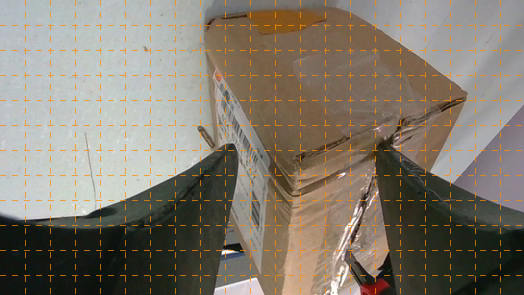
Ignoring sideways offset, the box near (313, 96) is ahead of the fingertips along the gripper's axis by 0.015 meters.
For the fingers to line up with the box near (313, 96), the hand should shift 0.004 meters right.
